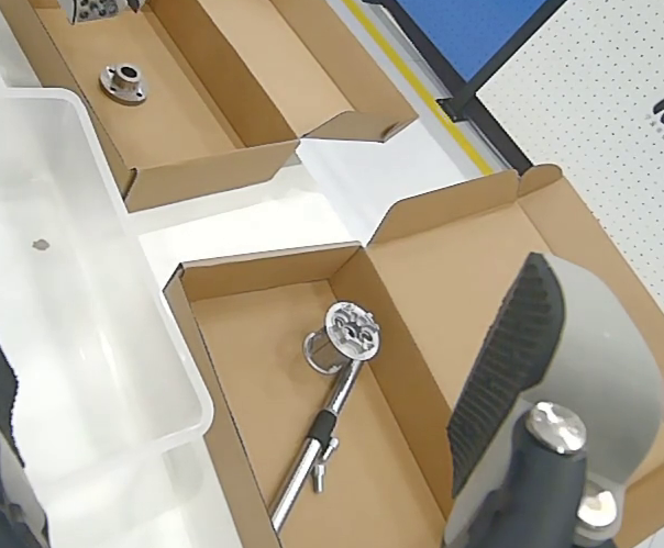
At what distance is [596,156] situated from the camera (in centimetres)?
201.9

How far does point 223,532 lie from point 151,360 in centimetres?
13.4

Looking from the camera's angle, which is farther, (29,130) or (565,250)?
(565,250)

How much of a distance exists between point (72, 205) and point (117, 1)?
0.574 feet

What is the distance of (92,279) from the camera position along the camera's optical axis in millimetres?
417

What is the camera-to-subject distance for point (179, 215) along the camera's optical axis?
0.502 metres

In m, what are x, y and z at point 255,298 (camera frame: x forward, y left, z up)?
(0.501, 0.076, -0.028)

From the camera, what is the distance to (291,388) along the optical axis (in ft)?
1.572

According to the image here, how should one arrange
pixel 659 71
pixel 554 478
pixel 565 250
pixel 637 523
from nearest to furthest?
pixel 554 478, pixel 637 523, pixel 565 250, pixel 659 71

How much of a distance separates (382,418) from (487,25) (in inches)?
81.47

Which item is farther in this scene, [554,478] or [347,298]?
[347,298]

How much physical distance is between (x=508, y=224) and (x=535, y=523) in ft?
1.775

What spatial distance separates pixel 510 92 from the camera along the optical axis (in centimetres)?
214.0

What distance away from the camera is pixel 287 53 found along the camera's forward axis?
0.726m

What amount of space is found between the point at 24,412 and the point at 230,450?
14.6 centimetres

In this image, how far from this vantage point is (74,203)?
1.388 feet

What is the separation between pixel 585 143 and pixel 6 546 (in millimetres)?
2248

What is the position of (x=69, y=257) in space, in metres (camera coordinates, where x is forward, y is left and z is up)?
(0.417, 0.219, 0.009)

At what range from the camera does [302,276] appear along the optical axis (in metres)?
0.527

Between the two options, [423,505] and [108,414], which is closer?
[108,414]

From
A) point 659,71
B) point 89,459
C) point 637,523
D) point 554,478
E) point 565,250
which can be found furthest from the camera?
point 659,71

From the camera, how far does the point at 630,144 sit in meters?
1.945

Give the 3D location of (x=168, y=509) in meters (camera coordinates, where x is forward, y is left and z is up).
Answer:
(0.377, 0.118, -0.170)
